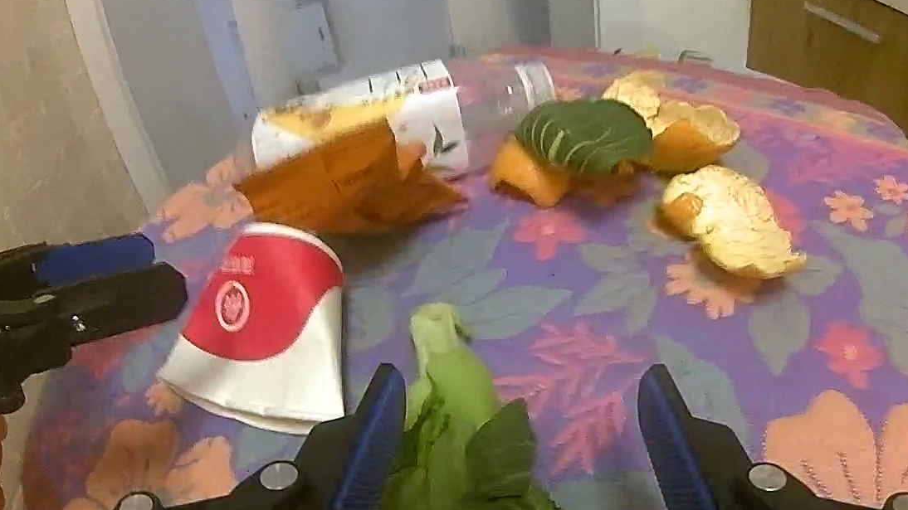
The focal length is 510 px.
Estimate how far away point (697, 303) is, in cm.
19.7
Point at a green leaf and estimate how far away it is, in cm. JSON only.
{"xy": [576, 136], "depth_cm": 22.6}
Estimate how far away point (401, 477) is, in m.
0.128
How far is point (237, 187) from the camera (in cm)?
17.8
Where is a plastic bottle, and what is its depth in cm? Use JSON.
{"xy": [461, 106], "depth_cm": 25.9}
